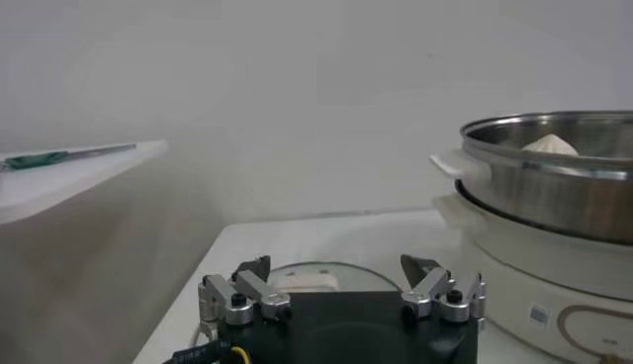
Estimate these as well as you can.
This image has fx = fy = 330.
<question>If I'm looking through this camera, how far away is pixel 132,189?</question>
<answer>About 28.4 inches</answer>
<question>Say whether pixel 124,151 sits closer to the lens than pixel 444,121 does.</question>
<answer>Yes</answer>
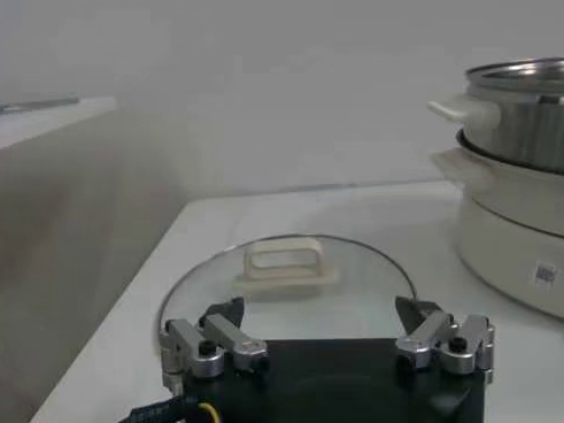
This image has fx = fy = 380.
<question>If I'm looking through this camera, how far away is pixel 414,260?</question>
<answer>About 18.7 inches</answer>
<question>Say whether pixel 362,46 sits closer to the lens than pixel 538,327 does.</question>
<answer>No</answer>
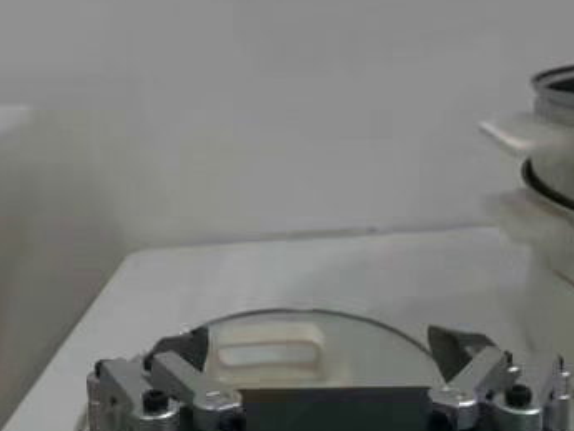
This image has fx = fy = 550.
<question>If I'm looking through this camera, how far away is pixel 539,67?</question>
<answer>About 25.7 inches</answer>
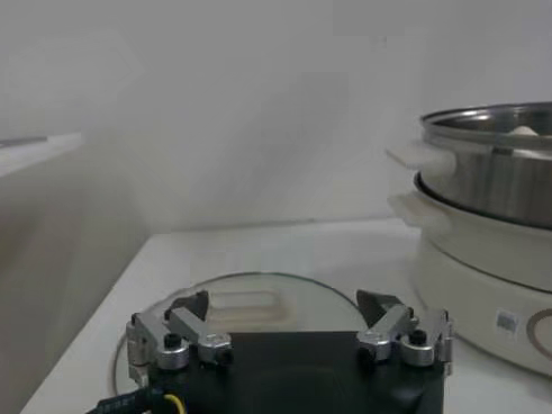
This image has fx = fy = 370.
<question>If I'm looking through this camera, how far away is pixel 488,207?</question>
<answer>About 12.7 inches</answer>
